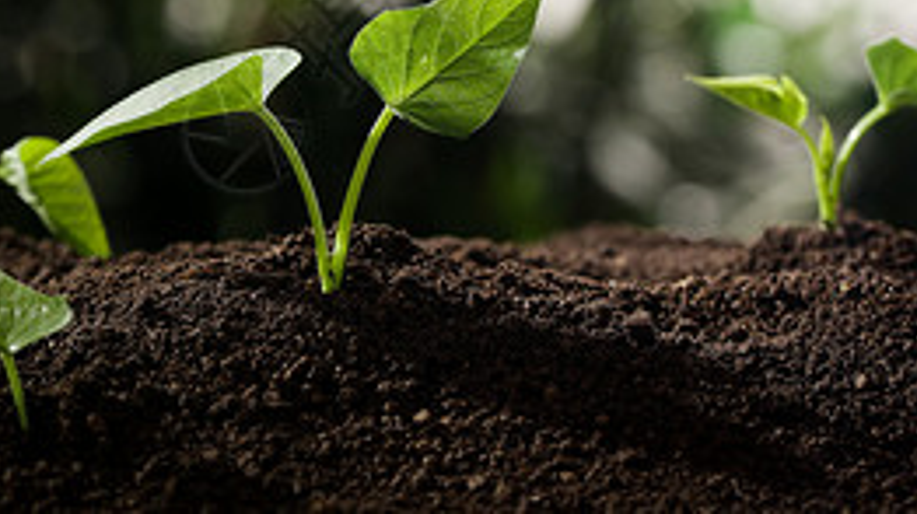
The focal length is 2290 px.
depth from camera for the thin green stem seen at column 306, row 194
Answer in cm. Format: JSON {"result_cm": 46.6}
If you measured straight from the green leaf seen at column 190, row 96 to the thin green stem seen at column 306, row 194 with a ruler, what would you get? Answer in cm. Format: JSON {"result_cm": 4.3}
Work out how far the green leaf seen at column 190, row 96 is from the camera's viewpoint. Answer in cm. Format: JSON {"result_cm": 43.5}
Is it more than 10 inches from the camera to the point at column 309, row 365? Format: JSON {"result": true}
